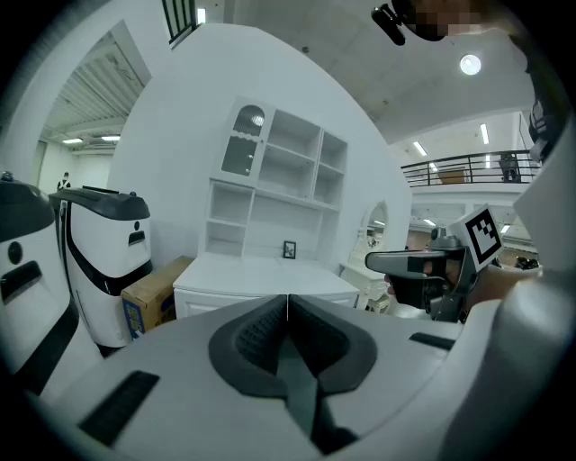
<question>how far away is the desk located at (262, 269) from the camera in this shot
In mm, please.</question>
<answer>893 millimetres.</answer>
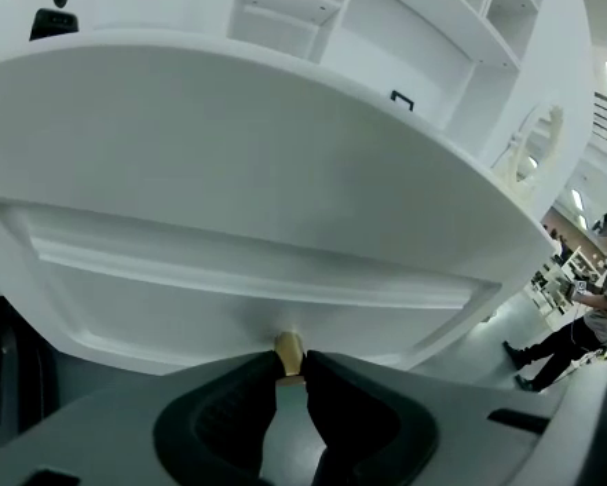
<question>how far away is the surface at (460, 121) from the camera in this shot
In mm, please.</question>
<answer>810 millimetres.</answer>
